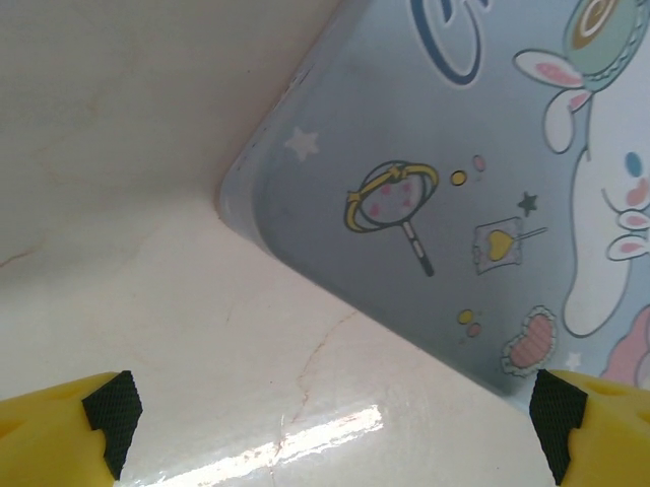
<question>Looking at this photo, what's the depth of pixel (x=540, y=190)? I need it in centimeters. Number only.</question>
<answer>11.0</answer>
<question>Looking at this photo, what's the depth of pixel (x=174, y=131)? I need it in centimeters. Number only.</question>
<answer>13.1</answer>
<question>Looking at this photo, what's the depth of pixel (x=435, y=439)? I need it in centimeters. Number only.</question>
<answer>18.6</answer>
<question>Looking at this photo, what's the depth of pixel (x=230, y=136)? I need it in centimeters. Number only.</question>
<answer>13.8</answer>
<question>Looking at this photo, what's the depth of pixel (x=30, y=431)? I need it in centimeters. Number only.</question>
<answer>6.5</answer>
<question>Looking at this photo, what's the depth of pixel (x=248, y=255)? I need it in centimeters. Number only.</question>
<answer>14.4</answer>
